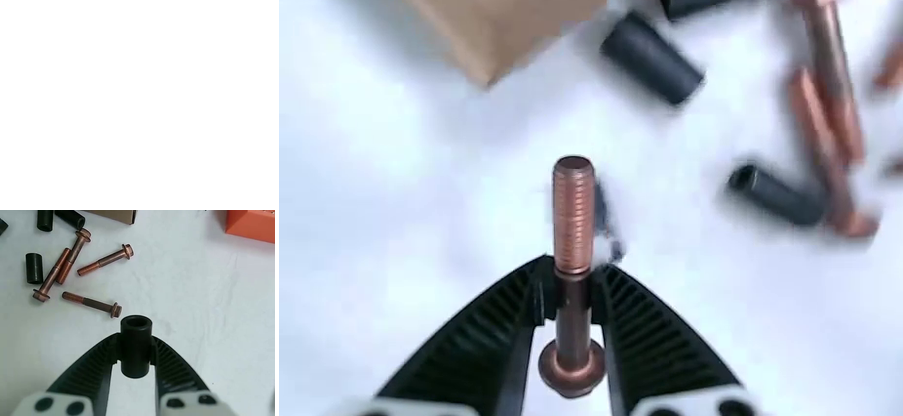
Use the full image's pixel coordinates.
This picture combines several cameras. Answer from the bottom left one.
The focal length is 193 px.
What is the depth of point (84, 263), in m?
0.250
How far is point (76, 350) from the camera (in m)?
0.238
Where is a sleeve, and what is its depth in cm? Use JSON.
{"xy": [136, 353], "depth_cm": 12.9}
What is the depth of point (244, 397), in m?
0.252
